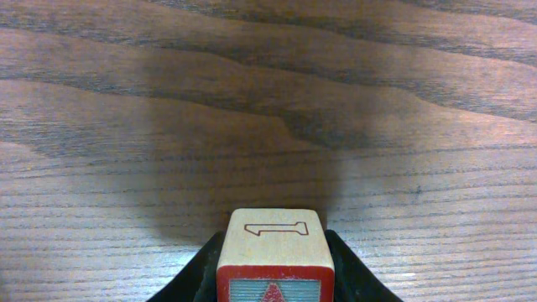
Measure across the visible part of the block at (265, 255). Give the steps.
True size ≈ 2.8 cm
Opposite edges: (221, 255), (330, 255)
Apparent size = 330 - 221 = 109 px
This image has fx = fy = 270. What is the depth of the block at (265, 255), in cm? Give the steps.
Depth = focal length × true size / apparent size = 270 × 2.8 / 109 = 6.9 cm
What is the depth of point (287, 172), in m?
0.091
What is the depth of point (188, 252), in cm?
9.6
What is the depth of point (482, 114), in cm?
9.1
